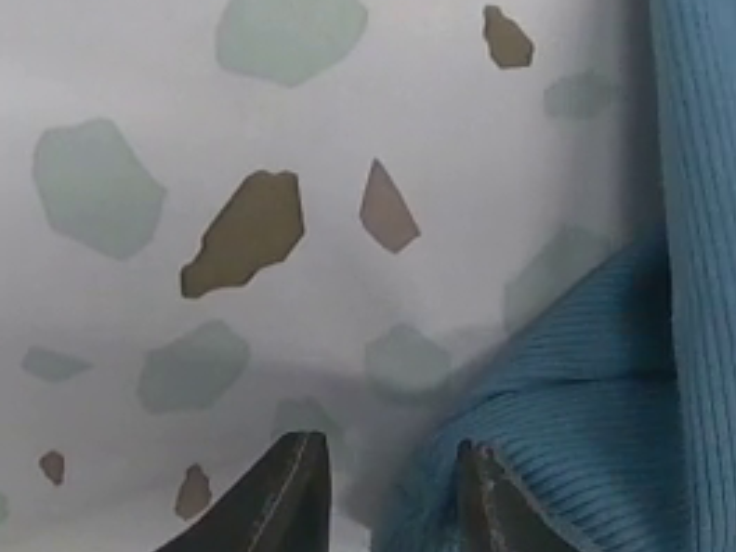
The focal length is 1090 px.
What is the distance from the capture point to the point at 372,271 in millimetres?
153

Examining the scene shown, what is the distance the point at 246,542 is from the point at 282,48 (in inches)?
2.47

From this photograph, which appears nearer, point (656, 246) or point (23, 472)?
point (23, 472)

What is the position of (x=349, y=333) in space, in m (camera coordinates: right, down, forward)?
(-0.002, 0.008, 0.155)

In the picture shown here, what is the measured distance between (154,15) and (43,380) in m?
0.048

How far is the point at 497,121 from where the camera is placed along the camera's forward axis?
15.1cm

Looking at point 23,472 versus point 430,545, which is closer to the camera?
point 23,472

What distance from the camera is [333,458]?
163mm

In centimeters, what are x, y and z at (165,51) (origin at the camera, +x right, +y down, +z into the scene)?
(-2.4, -2.7, 13.2)

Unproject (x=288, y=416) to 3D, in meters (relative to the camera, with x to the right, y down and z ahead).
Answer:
(-0.011, 0.020, 0.157)

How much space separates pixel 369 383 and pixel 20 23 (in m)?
0.069

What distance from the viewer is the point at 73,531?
0.152 metres

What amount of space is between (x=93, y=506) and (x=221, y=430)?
2.0 centimetres

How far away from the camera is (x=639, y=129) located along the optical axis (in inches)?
6.31

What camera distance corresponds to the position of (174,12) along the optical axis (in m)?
0.130

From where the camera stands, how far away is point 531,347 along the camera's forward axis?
6.44 inches

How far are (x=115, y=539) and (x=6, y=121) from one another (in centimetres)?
6.1

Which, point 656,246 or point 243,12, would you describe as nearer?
point 243,12

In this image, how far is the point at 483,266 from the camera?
0.523 feet

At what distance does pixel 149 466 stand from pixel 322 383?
26 millimetres

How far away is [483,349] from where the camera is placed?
165 millimetres
